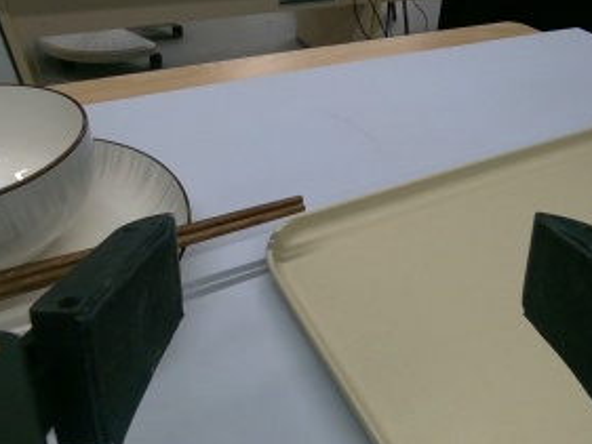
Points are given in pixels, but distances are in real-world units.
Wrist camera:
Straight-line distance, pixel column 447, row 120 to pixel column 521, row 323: 0.22m.
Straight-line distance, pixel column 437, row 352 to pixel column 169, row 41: 2.07m.
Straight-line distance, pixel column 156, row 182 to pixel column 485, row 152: 0.25m.
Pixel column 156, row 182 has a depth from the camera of 0.28m.
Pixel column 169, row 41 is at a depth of 1.99m.
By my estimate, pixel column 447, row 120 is 0.40m from the camera.
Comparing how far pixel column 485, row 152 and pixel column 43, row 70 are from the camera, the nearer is pixel column 485, row 152.
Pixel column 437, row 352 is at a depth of 0.22m.
